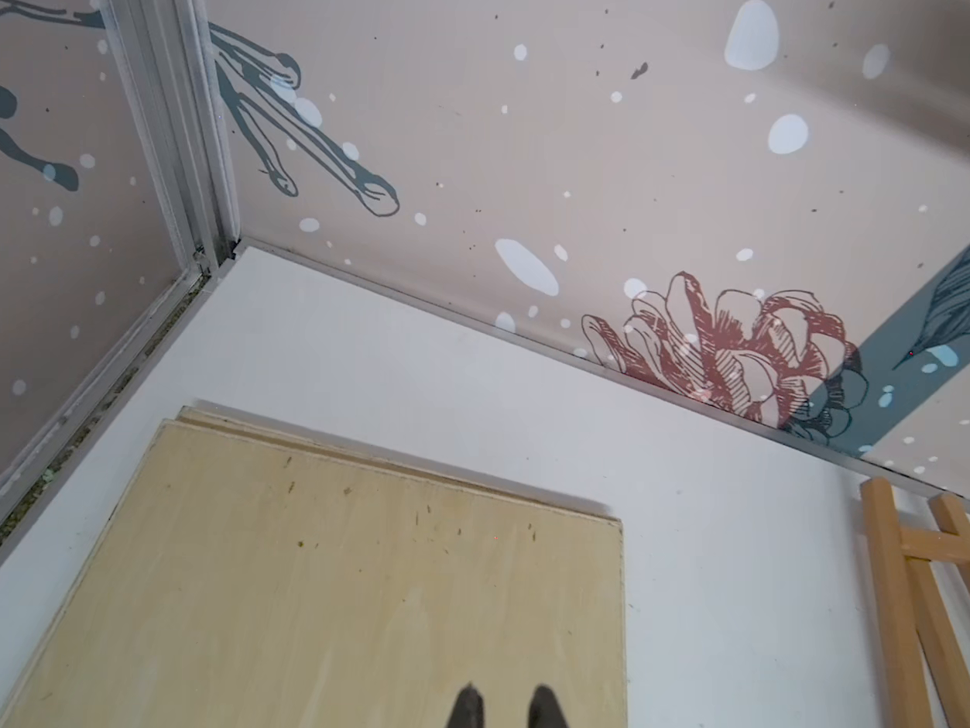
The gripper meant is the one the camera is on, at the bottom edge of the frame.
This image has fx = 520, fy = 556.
[INFO] lens-to-plywood board at [323, 646] distance: 28.1 cm
[INFO] the plywood board at [323, 646] lateral offset relative to the gripper: left 9.5 cm
